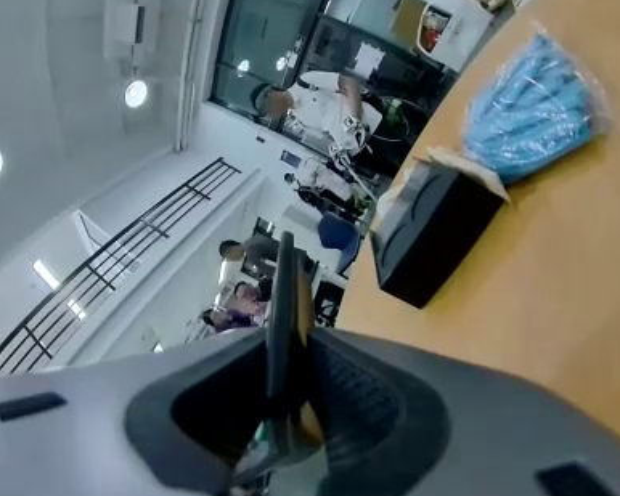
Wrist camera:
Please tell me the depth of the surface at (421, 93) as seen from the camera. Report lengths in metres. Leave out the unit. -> 3.593
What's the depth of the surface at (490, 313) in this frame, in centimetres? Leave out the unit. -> 25.5
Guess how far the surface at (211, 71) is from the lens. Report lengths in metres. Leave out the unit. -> 4.233
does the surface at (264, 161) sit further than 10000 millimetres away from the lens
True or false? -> False.
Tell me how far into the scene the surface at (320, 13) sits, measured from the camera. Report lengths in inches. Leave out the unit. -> 122.0
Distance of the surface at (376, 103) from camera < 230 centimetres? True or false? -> True.
